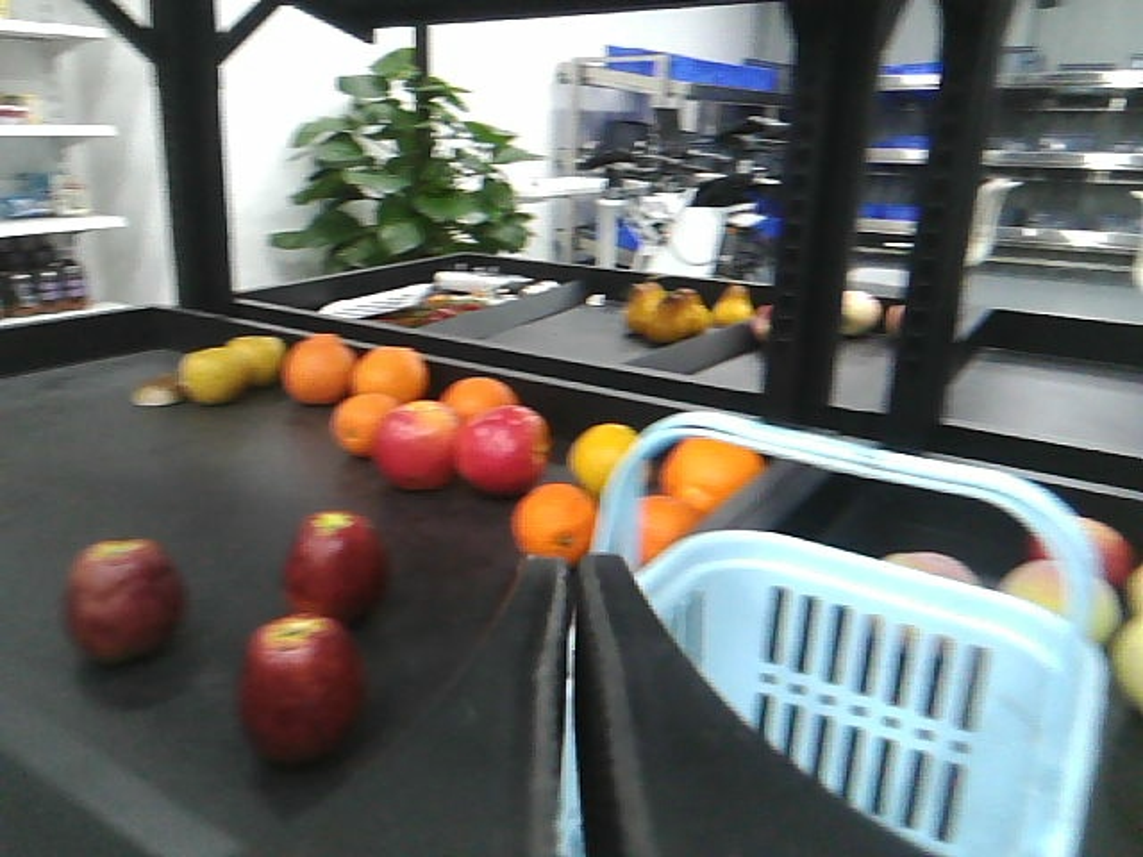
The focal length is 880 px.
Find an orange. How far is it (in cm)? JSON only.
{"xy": [554, 516], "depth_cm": 72.2}
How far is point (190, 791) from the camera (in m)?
0.490
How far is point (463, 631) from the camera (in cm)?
65.2
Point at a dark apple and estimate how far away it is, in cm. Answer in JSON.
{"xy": [304, 670], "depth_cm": 48.9}
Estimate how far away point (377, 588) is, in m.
0.656
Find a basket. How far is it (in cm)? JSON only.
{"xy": [938, 700], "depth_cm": 43.6}
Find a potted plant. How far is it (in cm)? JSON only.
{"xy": [406, 183], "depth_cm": 283.5}
